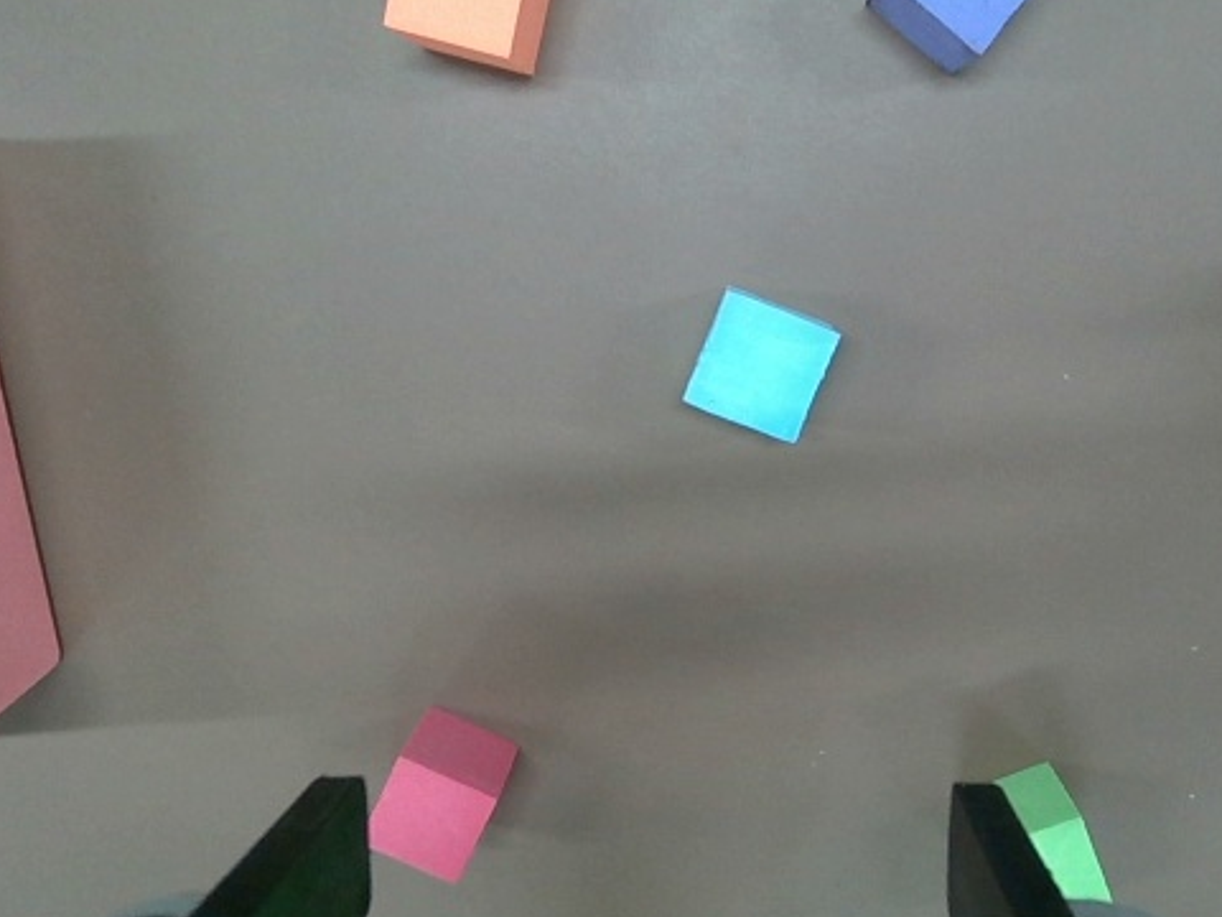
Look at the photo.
distance camera the blue block at column 765, row 355
A rough figure will do.
=> about 488 mm
the blue block at column 765, row 355, width
A rough figure will do.
=> about 58 mm
